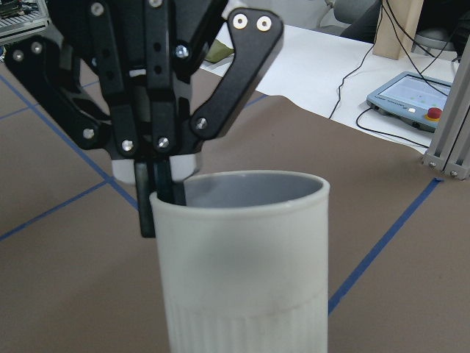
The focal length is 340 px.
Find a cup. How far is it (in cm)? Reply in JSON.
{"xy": [244, 250], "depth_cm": 15.0}
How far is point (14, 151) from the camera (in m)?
0.67
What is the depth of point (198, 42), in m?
0.16
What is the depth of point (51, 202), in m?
0.55
